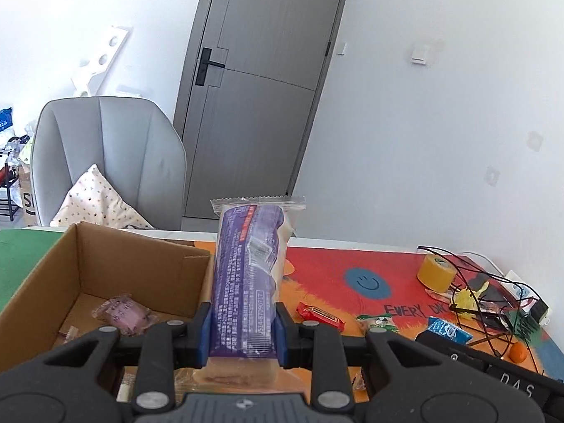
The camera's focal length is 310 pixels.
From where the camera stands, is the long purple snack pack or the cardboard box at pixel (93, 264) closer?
The long purple snack pack

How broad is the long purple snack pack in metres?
0.030 meters

